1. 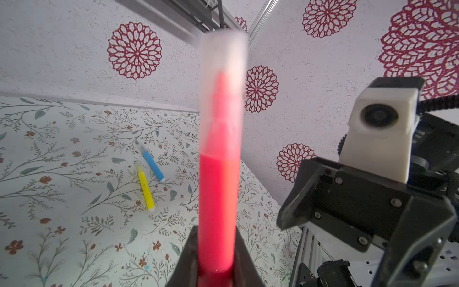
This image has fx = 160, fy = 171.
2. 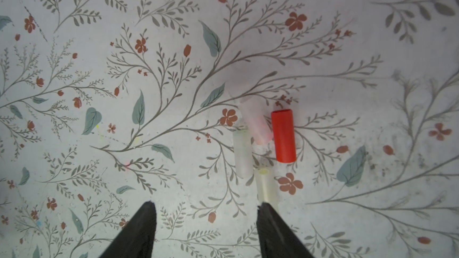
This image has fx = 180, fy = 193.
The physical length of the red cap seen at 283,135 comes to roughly 1.6 inches.
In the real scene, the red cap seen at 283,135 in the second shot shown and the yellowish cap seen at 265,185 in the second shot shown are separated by 2.0 inches, point to point.
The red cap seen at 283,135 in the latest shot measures 0.6 inches across.
